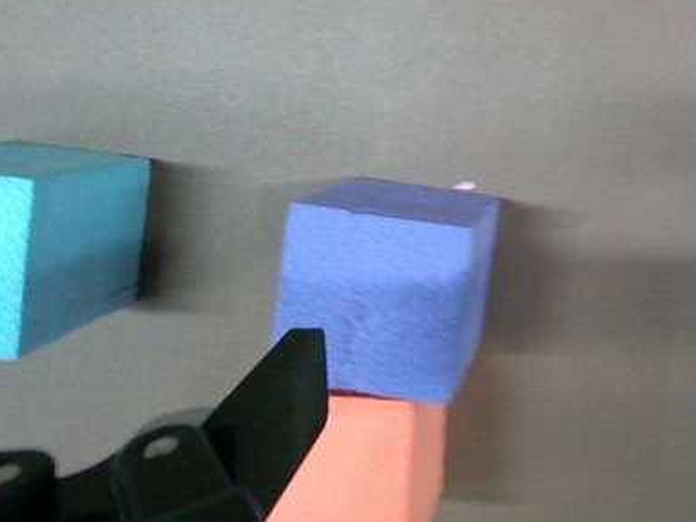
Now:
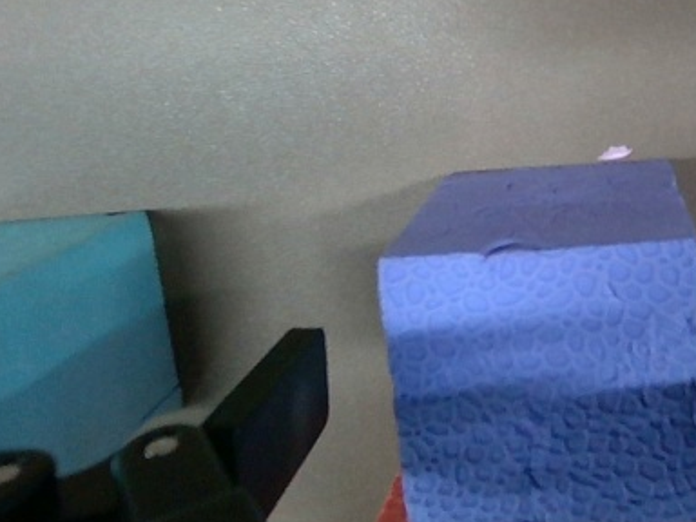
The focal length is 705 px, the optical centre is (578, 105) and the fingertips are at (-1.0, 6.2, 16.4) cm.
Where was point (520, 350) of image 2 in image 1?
[357, 272]
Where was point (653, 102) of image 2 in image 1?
[497, 159]
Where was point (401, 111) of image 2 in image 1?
[335, 129]
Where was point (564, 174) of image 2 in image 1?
[426, 191]
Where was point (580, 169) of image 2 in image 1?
[438, 190]
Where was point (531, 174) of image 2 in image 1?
[406, 187]
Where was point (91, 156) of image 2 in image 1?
[124, 115]
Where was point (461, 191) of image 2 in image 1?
[359, 186]
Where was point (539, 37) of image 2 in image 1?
[433, 102]
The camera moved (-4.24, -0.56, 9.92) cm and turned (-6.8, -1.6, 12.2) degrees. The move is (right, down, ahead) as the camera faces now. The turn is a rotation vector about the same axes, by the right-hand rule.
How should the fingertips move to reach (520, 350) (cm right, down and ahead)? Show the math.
Same point in image 1: (357, 272)
Lens distortion: small
Corrected for the turn = (357, 272) rotated by (6.8, 1.6, -12.2) degrees = (413, 225)
Shift in y = 225 - 350 = -125 px
Pixels from centre = 225 - 105 = 120 px
Depth = (focal length * move down - pixels from centre * move ahead) / shift = (705 * (-0.56) - 120 * 9.92) / (-125) = (-394.8 - 1190.4) / (-125) = -1585.2 / (-125) = 12.7 cm
Right of the camera = (x - centre x) * depth / focal length = (520 - 578) * 12.7 / 705 = -1.0 cm
Down from the camera = (y - centre y) * depth / focal length = (350 - 105) * 12.7 / 705 = 4.4 cm
From the fingertips = (right, down, depth) - fingertips = (-1.0, 4.4, 12.7) - (-1.0, 6.2, 16.4) = (0.0, -1.8, -3.7) cm
Between the fingers? no
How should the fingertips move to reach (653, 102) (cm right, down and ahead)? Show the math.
Same point in image 1: (497, 159)
Lens distortion: small
Corrected for the turn = (497, 159) rotated by (6.8, 1.6, -12.2) degrees = (521, 90)
Shift in x = 521 - 653 = -132 px
Pixels from centre = 521 - 578 = -57 px
Depth = (focal length * move right - pixels from centre * move ahead) / shift = (705 * (-4.24) - (-57) * 9.92) / (-132) = (-2989.2 - (-565.44)) / (-132) = -2423.76 / (-132) = 18.4 cm
Right of the camera = (x - centre x) * depth / focal length = (653 - 578) * 18.4 / 705 = 2.0 cm
Down from the camera = (y - centre y) * depth / focal length = (102 - 105) * 18.4 / 705 = -0.1 cm
From the fingertips = (right, down, depth) - fingertips = (2.0, -0.1, 18.4) - (-1.0, 6.2, 16.4) = (3.0, -6.3, 2.0) cm
Between the fingers? no
